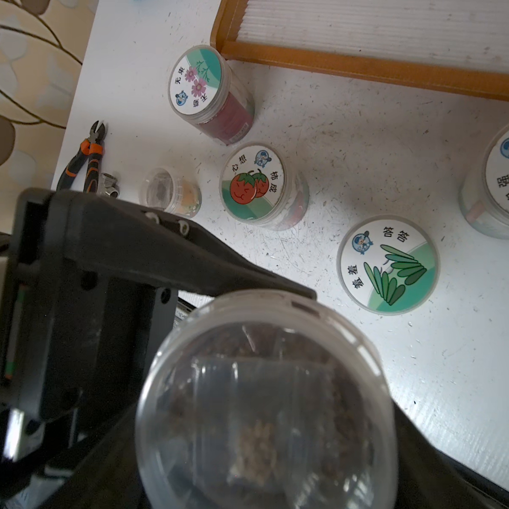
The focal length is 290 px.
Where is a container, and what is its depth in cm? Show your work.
Location: (210, 98)
Edges: (186, 120), (235, 75)
Span in the image = sqrt((235 - 186)**2 + (120 - 75)**2) = 67 px
Actual span ~ 7.8 cm
Distance = focal length * actual span / span in the image = 290 * 7.8 / 67 = 33.8 cm
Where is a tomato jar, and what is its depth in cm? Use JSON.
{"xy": [264, 190], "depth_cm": 30.0}
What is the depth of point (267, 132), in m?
0.398
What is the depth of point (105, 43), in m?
0.546
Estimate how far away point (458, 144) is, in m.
0.304
